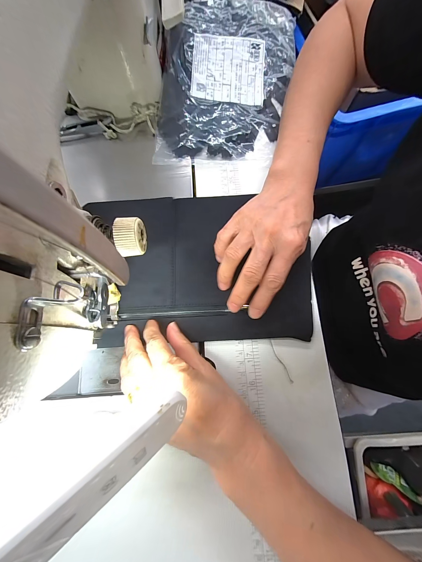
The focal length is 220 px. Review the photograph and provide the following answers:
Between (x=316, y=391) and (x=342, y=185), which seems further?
(x=342, y=185)

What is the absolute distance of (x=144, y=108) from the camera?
28.0 cm

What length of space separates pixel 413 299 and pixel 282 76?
31.5 cm

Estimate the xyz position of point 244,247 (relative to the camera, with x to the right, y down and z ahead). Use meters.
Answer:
(0.030, -0.030, 0.201)

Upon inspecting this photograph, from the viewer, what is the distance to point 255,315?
0.22 m

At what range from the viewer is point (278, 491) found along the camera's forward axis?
0.477 feet

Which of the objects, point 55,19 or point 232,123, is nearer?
point 232,123

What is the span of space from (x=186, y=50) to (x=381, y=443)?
3.466ft

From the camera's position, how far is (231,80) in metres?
0.28

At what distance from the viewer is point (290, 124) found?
230 millimetres

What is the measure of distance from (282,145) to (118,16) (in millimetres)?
187

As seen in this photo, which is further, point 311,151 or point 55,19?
point 55,19

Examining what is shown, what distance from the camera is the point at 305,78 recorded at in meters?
0.23

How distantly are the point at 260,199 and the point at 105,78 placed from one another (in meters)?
0.22

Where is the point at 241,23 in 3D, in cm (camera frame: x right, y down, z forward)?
(3.9, -32.4, 28.1)

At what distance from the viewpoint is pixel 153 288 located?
230mm

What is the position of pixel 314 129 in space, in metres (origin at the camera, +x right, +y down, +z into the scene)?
(0.103, -0.152, 0.224)

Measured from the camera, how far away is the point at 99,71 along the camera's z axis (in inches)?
9.38

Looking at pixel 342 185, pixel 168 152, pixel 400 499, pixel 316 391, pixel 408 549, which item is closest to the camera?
pixel 316 391

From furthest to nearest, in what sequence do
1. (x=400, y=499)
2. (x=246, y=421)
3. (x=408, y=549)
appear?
(x=400, y=499) → (x=408, y=549) → (x=246, y=421)

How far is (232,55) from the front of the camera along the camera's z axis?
28.0 centimetres

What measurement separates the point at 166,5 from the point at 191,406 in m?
0.39

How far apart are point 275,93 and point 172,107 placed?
5.49 inches
